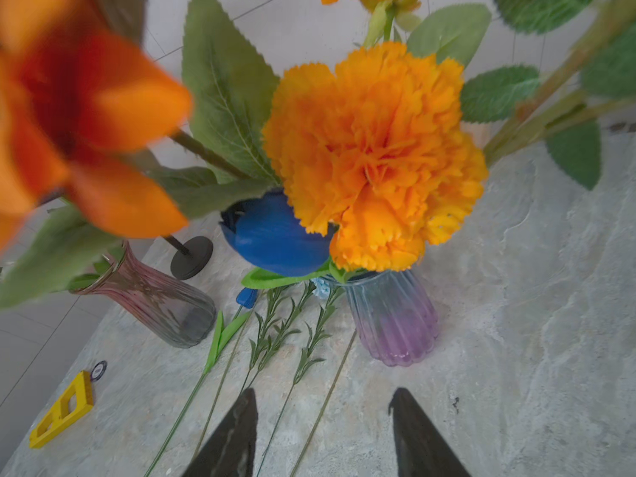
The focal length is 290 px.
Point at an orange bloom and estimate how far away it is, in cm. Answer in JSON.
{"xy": [380, 166], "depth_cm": 9.0}
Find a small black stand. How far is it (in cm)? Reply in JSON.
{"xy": [193, 255], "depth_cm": 69.6}
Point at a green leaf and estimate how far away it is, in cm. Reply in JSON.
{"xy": [510, 92], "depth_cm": 9.1}
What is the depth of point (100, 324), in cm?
70.4
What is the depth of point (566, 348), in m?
0.322
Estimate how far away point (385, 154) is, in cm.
8.9
